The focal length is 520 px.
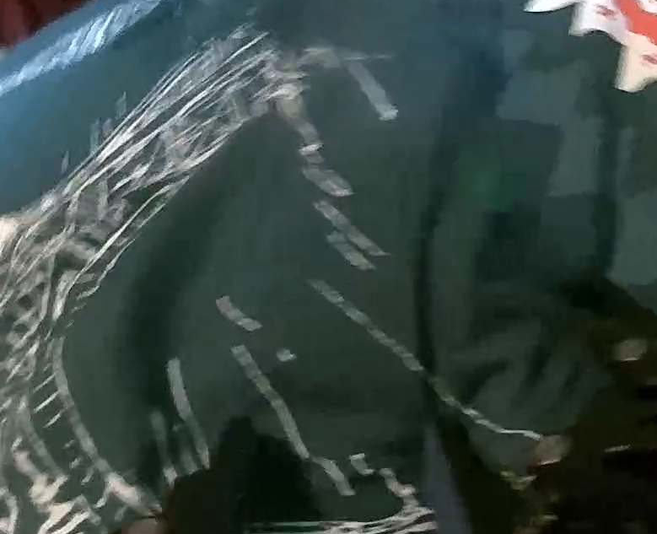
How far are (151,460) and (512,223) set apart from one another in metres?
0.092

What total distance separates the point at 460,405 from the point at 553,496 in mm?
26

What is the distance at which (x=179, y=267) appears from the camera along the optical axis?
14.4 centimetres

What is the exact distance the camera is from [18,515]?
10.1cm

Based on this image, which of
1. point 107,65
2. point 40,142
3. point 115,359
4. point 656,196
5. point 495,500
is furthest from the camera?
point 107,65

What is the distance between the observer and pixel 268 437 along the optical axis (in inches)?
3.63

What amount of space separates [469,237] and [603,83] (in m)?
0.067

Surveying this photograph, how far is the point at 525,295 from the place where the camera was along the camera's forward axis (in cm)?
9.4

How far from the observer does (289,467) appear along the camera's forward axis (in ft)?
0.282

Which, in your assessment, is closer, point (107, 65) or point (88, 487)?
point (88, 487)

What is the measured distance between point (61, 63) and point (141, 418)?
0.564m

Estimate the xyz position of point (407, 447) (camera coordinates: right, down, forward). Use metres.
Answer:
(0.013, 0.030, 0.082)

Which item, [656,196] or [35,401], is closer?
[656,196]

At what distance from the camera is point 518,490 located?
0.224ft

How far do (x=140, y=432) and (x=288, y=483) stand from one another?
0.042 m

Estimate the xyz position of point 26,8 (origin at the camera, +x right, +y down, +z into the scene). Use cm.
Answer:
(-83.5, -72.6, 113.8)

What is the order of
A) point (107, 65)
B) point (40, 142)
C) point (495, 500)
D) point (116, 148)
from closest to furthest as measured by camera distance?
point (495, 500), point (116, 148), point (40, 142), point (107, 65)

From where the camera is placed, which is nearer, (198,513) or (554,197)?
(198,513)

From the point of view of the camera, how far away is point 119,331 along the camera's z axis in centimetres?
13.3

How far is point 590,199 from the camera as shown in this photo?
0.103 meters

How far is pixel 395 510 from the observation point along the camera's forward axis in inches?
2.95

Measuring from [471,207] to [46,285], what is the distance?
152 mm

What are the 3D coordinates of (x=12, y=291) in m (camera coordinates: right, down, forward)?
(-0.129, 0.008, 0.185)
